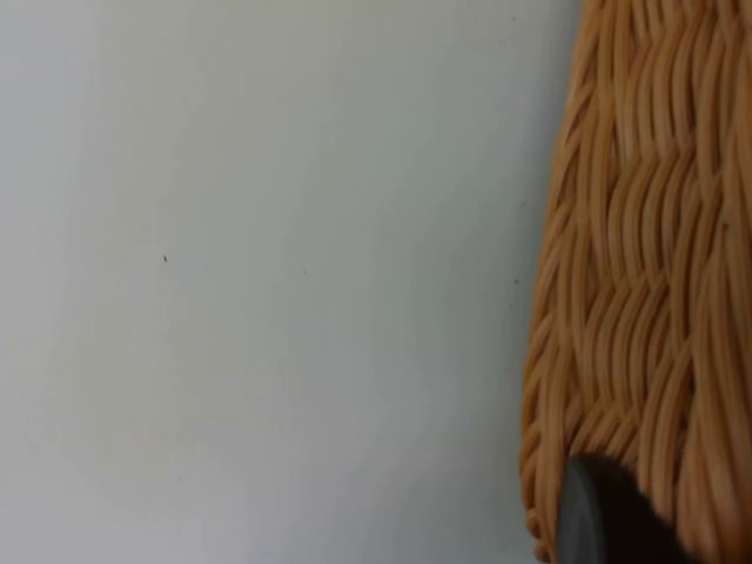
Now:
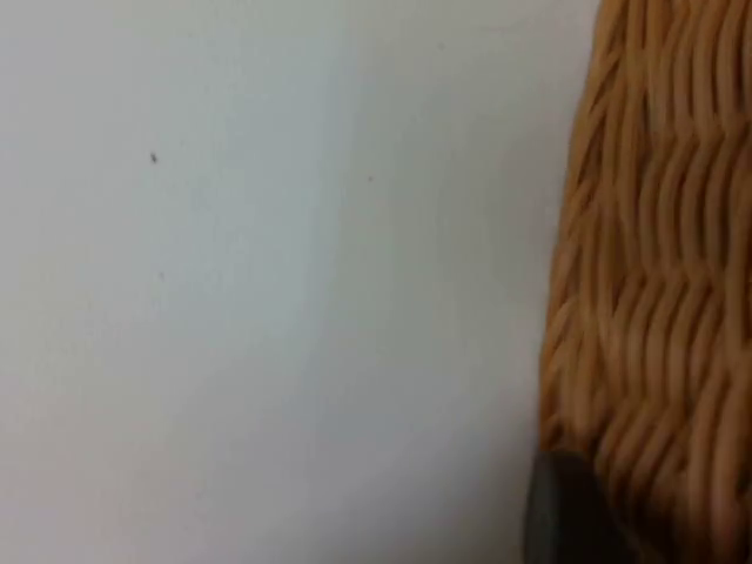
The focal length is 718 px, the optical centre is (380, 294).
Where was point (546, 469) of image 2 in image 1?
on the gripper
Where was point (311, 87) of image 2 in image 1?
[246, 224]
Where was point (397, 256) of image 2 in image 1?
[301, 327]
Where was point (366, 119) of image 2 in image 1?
[280, 243]
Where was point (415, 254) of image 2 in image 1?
[312, 326]
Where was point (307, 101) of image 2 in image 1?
[243, 233]
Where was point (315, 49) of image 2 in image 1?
[248, 203]
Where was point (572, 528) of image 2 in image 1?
on the gripper
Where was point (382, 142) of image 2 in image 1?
[290, 257]
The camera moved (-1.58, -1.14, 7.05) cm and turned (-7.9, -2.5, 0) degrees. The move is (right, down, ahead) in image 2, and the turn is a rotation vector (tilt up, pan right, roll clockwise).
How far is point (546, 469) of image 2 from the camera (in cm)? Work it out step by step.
Same point in image 1: it moves with the camera, so can't triangulate
Estimated depth ≈ 11.2 cm
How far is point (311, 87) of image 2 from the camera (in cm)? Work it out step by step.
Same point in image 1: (246, 224)
Lens distortion: small
With the camera's turn undone = (246, 224) rotated by (7.9, 2.5, 0) degrees = (275, 123)
Parallax in x = 275 − 311 = -36 px
Pixels from centre = 275 − 380 = -105 px
Depth = (focal length × move right − pixels from centre × move ahead) / parallax = (718 × (-1.58) − (-105) × 7.05) / (-36) = (-1134.44 − (-740.25)) / (-36) = -394.19 / (-36) = 10.9 cm
